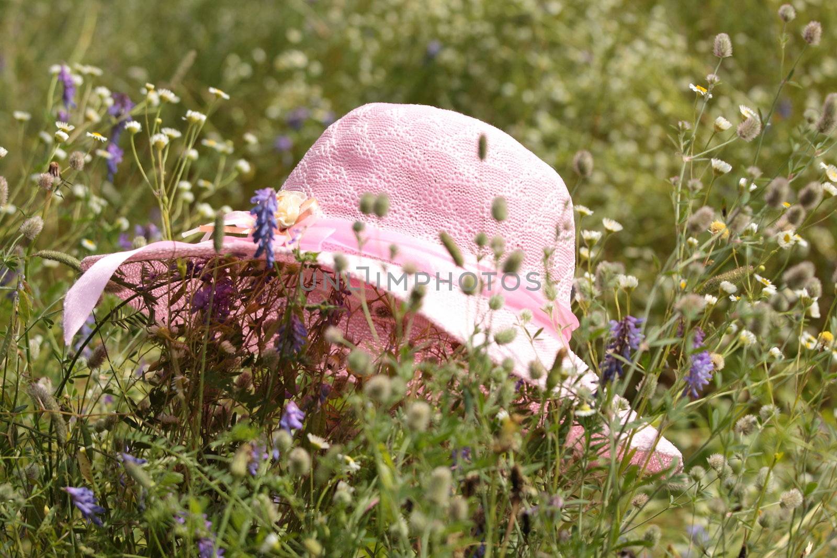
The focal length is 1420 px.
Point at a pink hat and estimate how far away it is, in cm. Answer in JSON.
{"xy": [412, 224], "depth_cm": 87.8}
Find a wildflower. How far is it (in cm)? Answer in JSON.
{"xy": [264, 223], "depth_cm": 76.2}
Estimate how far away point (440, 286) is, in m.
0.83
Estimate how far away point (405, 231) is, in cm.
87.5
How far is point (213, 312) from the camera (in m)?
0.84
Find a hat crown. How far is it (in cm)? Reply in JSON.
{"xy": [441, 183], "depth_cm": 88.5}
